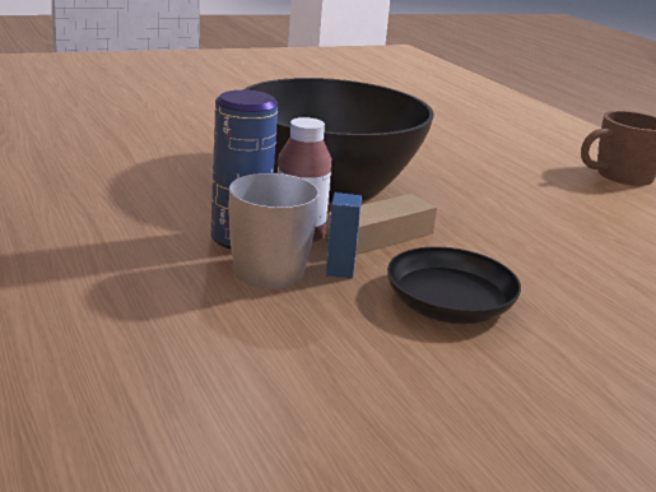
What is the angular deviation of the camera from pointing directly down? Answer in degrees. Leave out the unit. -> 64
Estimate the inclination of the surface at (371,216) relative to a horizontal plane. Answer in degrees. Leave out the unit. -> 1
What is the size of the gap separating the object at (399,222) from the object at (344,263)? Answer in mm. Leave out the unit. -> 15
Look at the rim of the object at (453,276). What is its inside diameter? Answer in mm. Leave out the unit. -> 105
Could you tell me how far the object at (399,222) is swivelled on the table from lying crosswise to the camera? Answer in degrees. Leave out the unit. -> 37
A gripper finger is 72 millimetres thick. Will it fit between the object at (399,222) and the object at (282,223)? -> Nope.
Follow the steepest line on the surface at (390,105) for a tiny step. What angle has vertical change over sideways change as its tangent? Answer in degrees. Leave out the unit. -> 74
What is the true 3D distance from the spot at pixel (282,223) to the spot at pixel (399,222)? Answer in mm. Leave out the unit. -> 156
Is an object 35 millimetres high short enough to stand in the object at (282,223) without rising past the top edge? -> Yep.
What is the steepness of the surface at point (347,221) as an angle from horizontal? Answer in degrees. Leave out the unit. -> 90
